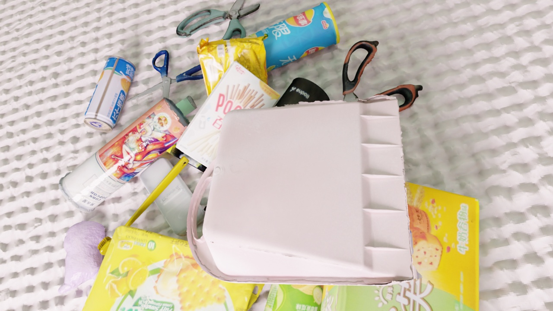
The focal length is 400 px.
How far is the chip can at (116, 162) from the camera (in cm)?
63.4
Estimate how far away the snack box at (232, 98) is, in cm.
60.2
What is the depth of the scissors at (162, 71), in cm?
71.5
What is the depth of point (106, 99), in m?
0.698
